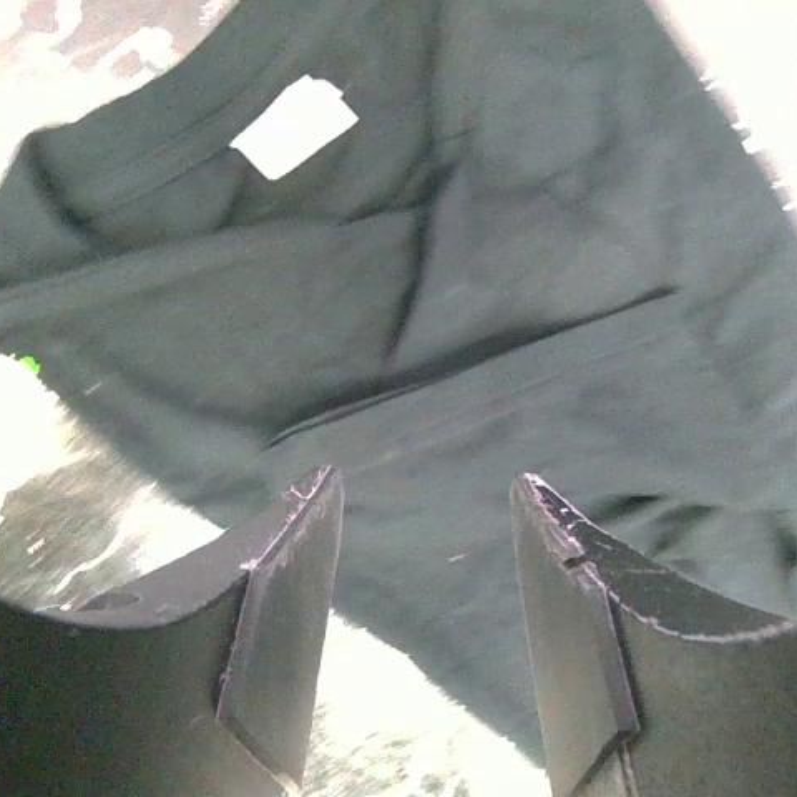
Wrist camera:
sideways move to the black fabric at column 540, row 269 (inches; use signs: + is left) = -2
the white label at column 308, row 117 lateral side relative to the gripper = left
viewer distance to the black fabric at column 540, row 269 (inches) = 10
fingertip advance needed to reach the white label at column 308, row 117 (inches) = 6
